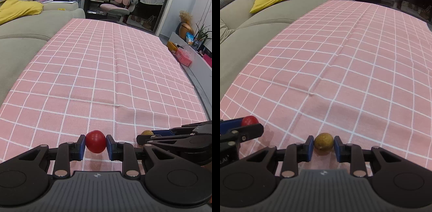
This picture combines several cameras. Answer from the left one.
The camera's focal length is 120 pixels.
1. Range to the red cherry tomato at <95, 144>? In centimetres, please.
Around 13.5 centimetres.
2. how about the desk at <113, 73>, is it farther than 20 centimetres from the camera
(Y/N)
Y
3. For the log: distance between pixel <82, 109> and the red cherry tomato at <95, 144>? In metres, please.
About 0.116 metres apart.
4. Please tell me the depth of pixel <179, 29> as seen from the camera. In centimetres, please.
About 170.3 centimetres.
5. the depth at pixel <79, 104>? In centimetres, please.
It's roughly 24.3 centimetres from the lens.
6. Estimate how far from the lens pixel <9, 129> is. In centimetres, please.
Roughly 17.5 centimetres.
